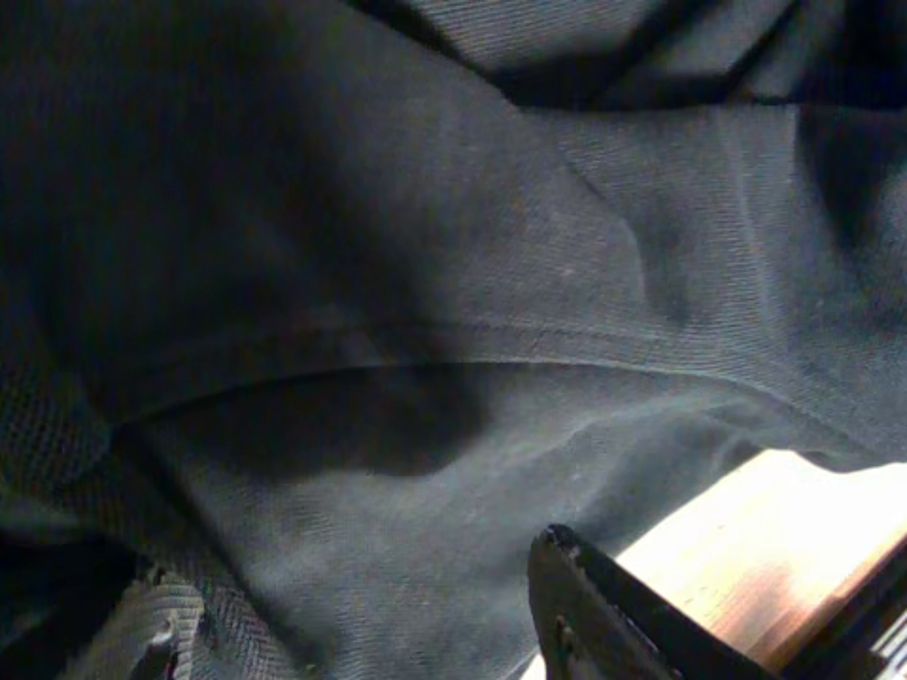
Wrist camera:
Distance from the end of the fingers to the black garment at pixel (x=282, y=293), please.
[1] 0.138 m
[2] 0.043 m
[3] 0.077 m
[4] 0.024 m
2
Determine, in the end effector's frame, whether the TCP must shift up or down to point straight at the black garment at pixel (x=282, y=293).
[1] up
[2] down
1
